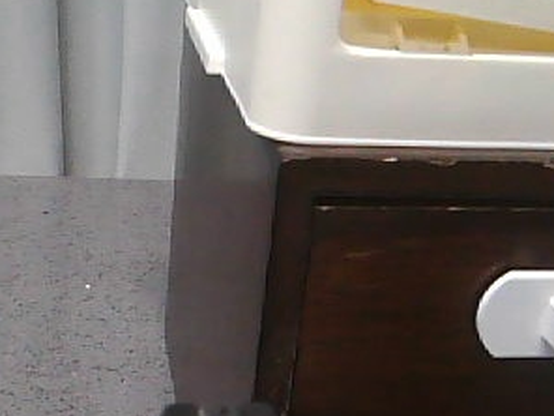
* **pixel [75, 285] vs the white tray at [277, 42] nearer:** The white tray at [277, 42]
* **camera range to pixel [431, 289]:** 29 cm
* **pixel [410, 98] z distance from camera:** 28 cm
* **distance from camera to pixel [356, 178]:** 27 cm
